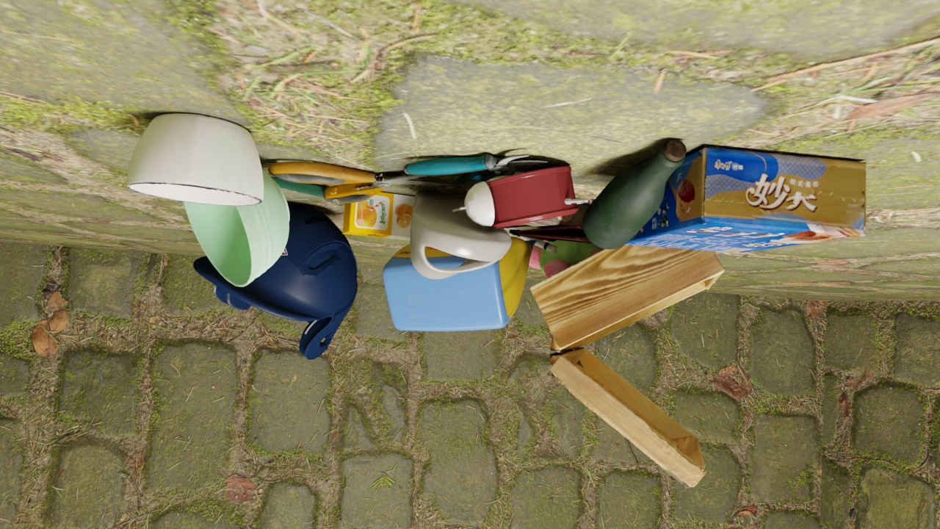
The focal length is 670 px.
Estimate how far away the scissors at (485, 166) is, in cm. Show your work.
Edges: (404, 173), (549, 161)
True size across the line of sight ≈ 14.8 cm
Size in pixels = sqrt((549 - 404)^2 + (173 - 161)^2) = 145 px
Distance from the camera = focal length * true size / size in pixels = 670 * 14.8 / 145 = 68.4 cm
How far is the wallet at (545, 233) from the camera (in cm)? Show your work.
Edges: (509, 231), (585, 234)
True size across the line of sight ≈ 10.1 cm
Size in pixels = sqrt((585 - 509)^2 + (234 - 231)^2) = 76 px
Distance from the camera = focal length * true size / size in pixels = 670 * 10.1 / 76 = 89.0 cm
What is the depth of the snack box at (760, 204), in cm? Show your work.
Edges: (664, 195), (866, 209)
True size across the line of sight ≈ 20.3 cm
Size in pixels = sqrt((866 - 664)^2 + (209 - 195)^2) = 202 px
Distance from the camera = focal length * true size / size in pixels = 670 * 20.3 / 202 = 67.3 cm
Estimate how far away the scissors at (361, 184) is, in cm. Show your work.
Edges: (270, 164), (453, 189)
True size across the line of sight ≈ 21.7 cm
Size in pixels = sqrt((453 - 270)^2 + (189 - 164)^2) = 185 px
Distance from the camera = focal length * true size / size in pixels = 670 * 21.7 / 185 = 78.6 cm
